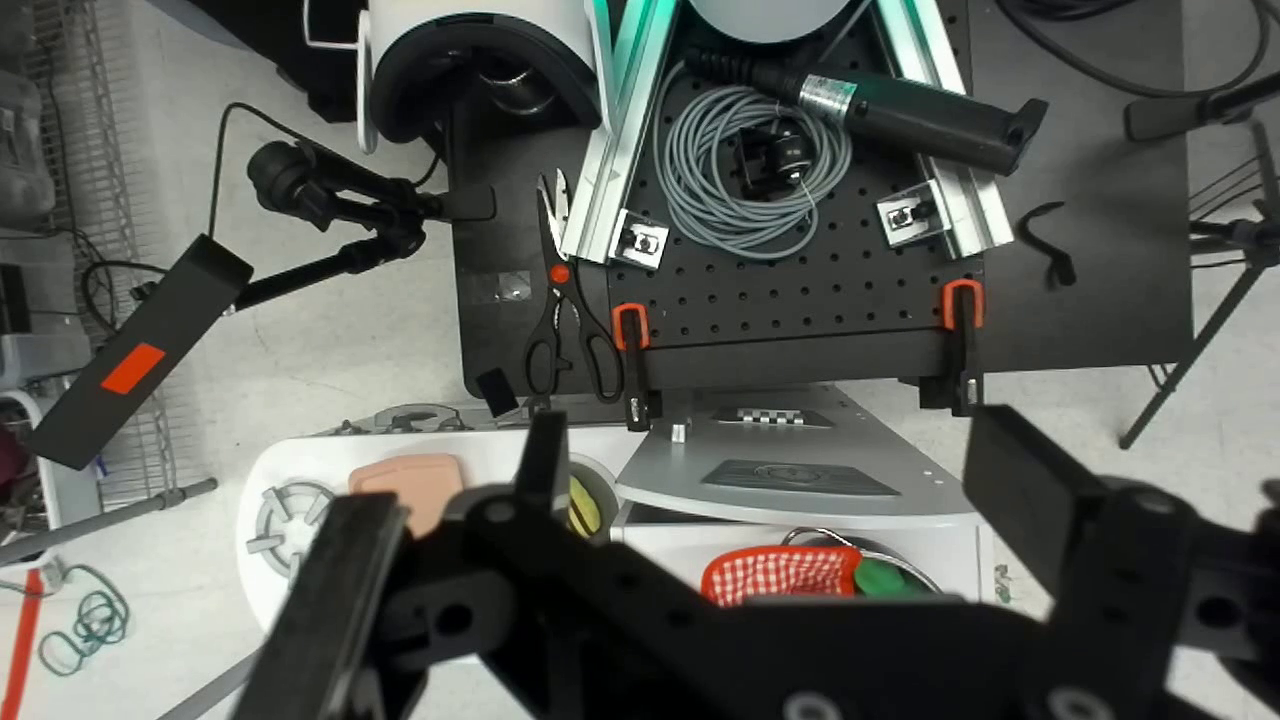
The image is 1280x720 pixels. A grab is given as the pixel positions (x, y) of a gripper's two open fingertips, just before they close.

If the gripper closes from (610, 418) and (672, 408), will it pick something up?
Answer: No

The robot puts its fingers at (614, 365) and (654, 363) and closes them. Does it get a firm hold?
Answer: Yes

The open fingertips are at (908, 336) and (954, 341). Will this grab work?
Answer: No

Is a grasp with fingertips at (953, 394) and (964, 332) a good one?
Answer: No

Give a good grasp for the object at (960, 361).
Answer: [[937, 343], [985, 348]]

